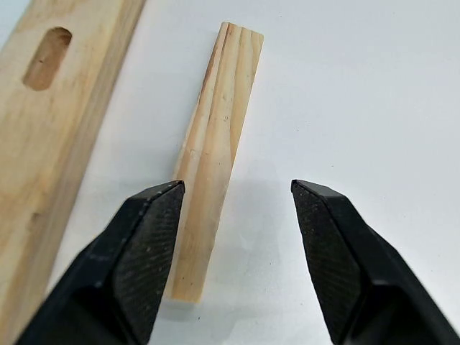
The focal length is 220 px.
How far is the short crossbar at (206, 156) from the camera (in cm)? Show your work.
Physical size ≈ 15.2 cm
Edge pixels: (171, 301), (238, 26)
Size in pixels = √((238 − 171)² + (301 − 26)²) = 283 px
Distance from the camera = focal length × physical size ÷ size in pixels = 220 × 15.2 ÷ 283 = 11.8 cm
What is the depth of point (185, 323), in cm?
10.4
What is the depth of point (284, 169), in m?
0.128
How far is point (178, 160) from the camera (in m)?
0.110
